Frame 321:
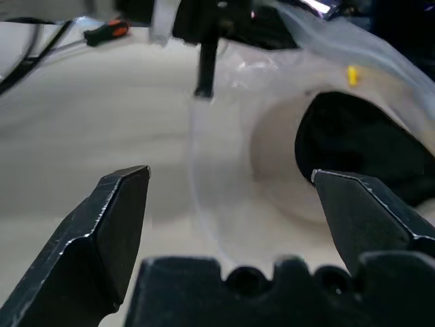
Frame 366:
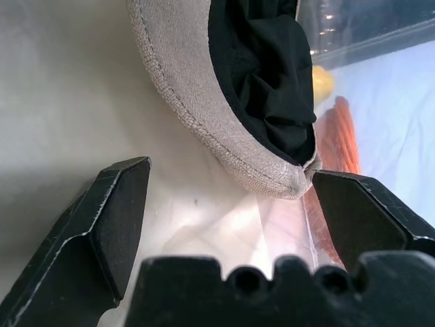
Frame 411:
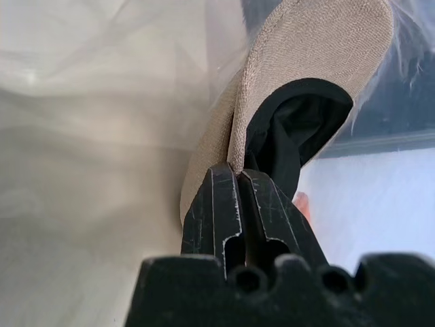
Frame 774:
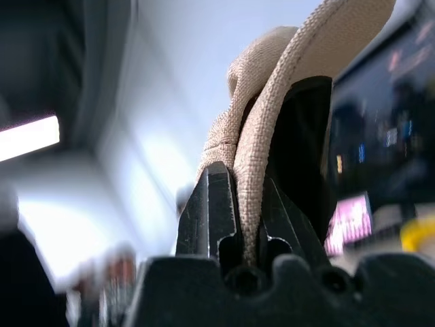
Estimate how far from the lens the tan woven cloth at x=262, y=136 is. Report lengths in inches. The camera is 3.0 in from the tan woven cloth at x=262, y=136.
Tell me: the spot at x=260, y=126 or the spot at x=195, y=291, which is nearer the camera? the spot at x=195, y=291
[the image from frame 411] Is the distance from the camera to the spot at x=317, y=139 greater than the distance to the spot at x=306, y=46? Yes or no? Yes.
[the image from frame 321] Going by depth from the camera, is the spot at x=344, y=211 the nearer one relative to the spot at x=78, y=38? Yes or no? Yes.
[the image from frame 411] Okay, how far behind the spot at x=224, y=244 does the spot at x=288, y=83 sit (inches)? My estimate is 3.5 in.
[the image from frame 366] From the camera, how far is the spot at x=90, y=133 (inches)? Looks like 3.7 in.
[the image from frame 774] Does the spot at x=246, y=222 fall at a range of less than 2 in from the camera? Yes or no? No.
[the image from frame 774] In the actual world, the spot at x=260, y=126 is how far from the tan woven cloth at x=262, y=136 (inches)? My estimate is 0.1 in.
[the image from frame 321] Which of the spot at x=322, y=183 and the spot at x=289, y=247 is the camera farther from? Probably the spot at x=289, y=247.
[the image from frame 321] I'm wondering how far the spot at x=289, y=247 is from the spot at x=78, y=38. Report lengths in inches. Somewhere around 18.0 in.
